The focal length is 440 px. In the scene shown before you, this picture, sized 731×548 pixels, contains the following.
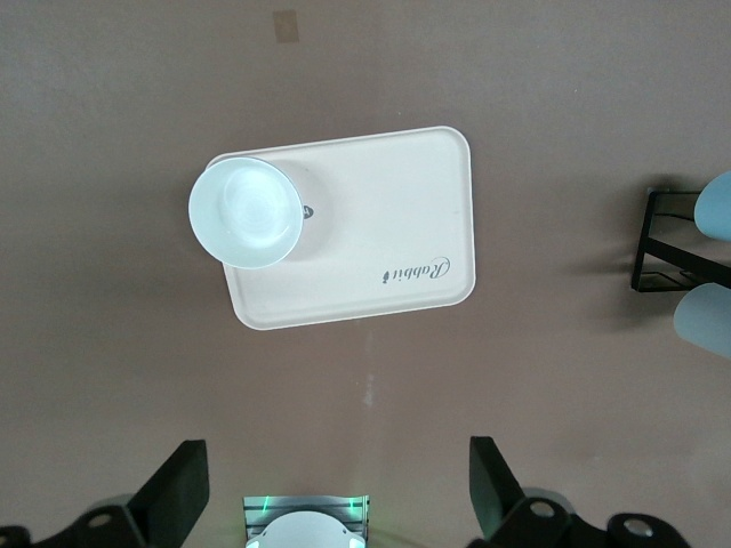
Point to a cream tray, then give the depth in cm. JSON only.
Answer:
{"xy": [378, 218], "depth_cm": 53.4}

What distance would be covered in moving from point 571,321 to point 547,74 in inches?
12.39

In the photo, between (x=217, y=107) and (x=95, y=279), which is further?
(x=95, y=279)

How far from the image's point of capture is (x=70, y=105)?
18.67 inches

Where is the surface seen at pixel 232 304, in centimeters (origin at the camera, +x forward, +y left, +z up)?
(56.0, 17.3, -3.2)

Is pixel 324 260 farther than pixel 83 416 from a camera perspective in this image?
No

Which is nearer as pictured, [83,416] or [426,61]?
[426,61]

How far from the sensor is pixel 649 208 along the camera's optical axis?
54.7 centimetres

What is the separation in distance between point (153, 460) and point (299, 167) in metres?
0.472

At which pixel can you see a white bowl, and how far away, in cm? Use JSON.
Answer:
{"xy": [246, 211], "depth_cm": 50.6}

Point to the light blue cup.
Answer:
(717, 207)

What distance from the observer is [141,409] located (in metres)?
0.605

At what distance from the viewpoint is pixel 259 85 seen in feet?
1.568

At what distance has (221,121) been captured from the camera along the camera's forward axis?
488 mm

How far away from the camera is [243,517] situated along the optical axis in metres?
0.679

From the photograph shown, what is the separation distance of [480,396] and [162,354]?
0.438 m

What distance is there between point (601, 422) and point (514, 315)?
23.7 centimetres

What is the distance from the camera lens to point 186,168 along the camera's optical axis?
1.650ft

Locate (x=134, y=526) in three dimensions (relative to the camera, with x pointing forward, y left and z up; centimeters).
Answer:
(10.2, 5.5, -5.8)

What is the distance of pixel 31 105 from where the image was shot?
0.472 metres
